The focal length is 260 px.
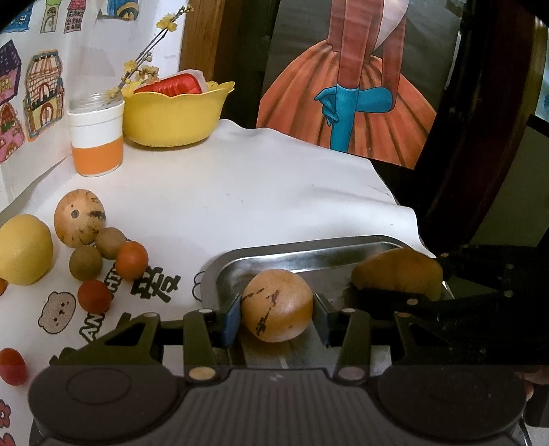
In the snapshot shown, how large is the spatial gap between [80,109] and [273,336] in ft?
1.11

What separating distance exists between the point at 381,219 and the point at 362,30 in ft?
2.11

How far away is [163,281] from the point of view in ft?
0.60

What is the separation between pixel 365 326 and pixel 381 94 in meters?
0.82

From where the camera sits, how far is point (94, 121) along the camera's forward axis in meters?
0.23

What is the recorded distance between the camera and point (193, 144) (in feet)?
1.32

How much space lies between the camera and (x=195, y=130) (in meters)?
0.36

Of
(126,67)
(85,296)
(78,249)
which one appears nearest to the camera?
(85,296)

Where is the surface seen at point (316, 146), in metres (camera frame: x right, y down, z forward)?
(0.084, -0.191, 0.505)

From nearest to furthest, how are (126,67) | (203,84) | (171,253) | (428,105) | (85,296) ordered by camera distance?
(85,296) → (171,253) → (126,67) → (203,84) → (428,105)

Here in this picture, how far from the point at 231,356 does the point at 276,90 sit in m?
0.73

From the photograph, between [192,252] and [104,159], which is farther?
[104,159]

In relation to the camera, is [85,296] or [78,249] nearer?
[85,296]

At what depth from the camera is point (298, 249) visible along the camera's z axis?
217mm

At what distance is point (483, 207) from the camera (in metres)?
0.62

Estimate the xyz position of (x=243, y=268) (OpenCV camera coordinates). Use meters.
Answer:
(-0.026, 0.024, 0.196)

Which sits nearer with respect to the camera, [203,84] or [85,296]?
[85,296]

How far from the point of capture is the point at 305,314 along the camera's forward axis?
0.14 m

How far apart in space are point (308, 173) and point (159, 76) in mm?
402

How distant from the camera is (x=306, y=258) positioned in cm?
21.6

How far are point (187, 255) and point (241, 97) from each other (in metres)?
0.64

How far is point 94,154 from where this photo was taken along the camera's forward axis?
258 millimetres

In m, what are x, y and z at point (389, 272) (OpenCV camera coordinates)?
(0.081, 0.025, 0.168)
